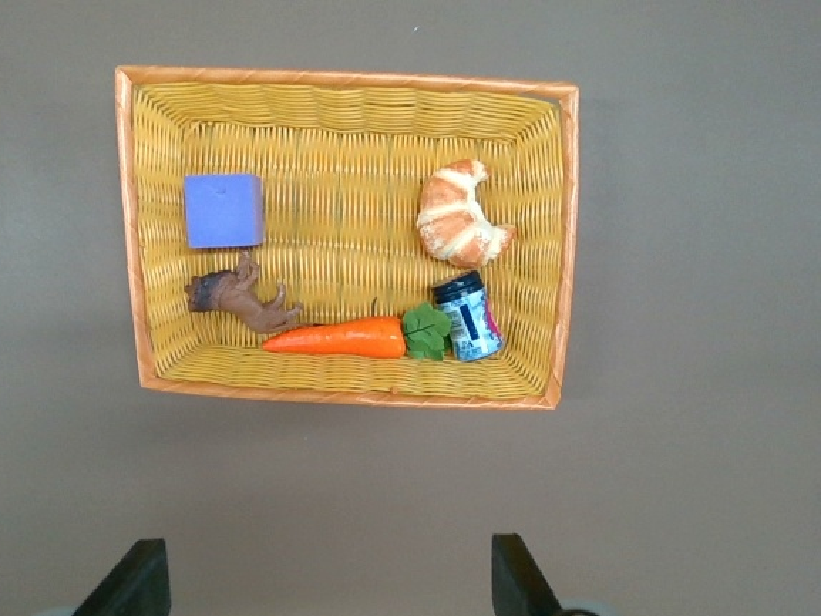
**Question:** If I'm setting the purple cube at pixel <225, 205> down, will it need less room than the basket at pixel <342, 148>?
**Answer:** Yes

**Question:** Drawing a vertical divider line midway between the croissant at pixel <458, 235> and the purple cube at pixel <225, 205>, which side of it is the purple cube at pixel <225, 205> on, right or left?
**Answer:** Left

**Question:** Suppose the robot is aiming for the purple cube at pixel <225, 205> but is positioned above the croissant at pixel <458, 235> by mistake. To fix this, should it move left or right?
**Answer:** Left

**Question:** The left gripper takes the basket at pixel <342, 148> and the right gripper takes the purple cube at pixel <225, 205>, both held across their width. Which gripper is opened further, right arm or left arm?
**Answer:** Left arm

